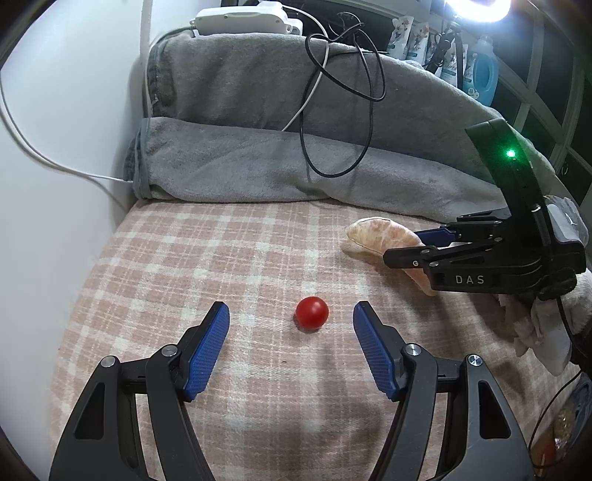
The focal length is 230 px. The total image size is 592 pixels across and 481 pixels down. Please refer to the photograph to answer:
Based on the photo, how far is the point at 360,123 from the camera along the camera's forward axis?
25.6cm

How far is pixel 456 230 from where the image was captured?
0.178 m

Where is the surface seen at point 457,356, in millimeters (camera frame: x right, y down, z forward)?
(160, 107, 156)

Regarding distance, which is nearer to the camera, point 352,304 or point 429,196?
point 352,304

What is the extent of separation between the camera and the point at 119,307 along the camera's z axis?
5.98 inches

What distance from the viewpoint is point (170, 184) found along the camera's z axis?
23.2 centimetres

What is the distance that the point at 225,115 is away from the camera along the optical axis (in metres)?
0.251

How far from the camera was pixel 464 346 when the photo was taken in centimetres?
16.3

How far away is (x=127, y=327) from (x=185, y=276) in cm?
7.2

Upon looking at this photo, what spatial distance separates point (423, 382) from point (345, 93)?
29.0cm

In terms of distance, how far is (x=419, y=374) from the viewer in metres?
0.055

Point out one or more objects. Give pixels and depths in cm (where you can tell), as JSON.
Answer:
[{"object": "black cable", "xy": [371, 117]}, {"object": "small red tomato", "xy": [312, 313], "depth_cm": 16.1}, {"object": "segment", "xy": [385, 237], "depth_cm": 20.4}, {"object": "folded grey blanket", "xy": [259, 163], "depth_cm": 25.2}]

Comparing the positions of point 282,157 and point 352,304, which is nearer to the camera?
point 352,304

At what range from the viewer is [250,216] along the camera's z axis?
0.816ft

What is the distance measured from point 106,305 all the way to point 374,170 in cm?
32.1

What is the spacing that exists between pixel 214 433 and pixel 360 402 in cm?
10.4

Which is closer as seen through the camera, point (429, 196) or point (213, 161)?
point (213, 161)

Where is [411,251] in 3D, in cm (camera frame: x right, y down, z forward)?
(10.2, 0.5, 17.4)
